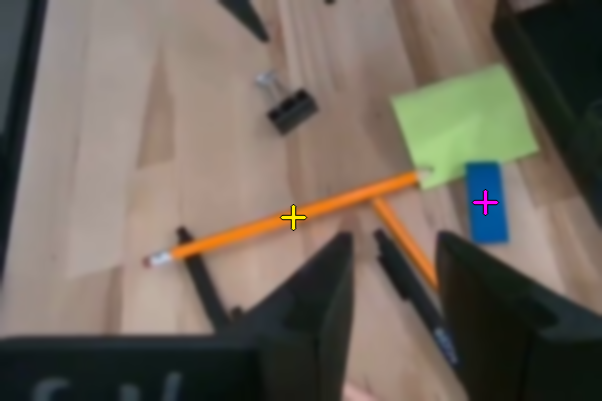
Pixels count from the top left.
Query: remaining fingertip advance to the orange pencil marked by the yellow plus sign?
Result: Along where the gripper points, the separation between its tips and the orange pencil marked by the yellow plus sign is 128 mm.
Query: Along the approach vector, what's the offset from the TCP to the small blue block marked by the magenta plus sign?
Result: Ignoring sideways offset, the small blue block marked by the magenta plus sign is ahead of the fingertips along the gripper's pointing direction by 119 mm.
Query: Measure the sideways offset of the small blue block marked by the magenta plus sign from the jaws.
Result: Measured left/right from the fingertips, the small blue block marked by the magenta plus sign sits 60 mm right.
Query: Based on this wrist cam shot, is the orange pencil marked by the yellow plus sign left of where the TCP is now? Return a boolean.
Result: True
